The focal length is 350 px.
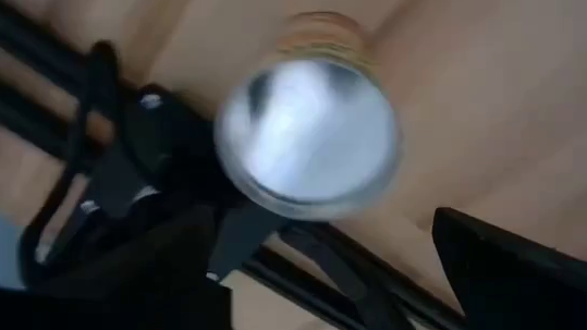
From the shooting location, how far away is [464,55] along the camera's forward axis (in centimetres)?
20.4

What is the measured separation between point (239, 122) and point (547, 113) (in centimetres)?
19.9

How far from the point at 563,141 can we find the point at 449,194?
0.079 meters

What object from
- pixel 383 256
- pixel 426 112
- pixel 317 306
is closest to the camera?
pixel 426 112

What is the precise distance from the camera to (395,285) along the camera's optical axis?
299 mm

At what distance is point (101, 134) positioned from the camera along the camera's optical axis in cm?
25.3

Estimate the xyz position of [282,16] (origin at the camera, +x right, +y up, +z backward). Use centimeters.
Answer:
(-0.6, 8.5, -20.2)

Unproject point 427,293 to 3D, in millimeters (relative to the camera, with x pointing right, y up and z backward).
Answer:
(121, -116, -316)

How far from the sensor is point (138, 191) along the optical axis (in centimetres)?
23.9

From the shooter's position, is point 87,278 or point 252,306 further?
point 252,306

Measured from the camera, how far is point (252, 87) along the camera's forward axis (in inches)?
4.99

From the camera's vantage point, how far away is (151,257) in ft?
0.230

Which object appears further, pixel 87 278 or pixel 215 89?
pixel 215 89

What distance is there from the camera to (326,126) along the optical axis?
131 mm

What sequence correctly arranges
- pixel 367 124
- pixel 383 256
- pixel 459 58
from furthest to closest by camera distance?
1. pixel 383 256
2. pixel 459 58
3. pixel 367 124

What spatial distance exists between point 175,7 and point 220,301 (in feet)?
0.552

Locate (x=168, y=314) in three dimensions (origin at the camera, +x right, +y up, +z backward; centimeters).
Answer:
(-2.8, -3.3, -7.8)

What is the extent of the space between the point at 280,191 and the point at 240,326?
11.10 inches

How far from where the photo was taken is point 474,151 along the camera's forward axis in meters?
0.237

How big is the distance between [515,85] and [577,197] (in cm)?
10.7

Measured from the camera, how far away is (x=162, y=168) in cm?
22.7

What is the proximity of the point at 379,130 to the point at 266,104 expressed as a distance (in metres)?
0.043

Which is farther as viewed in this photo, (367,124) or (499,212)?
(499,212)
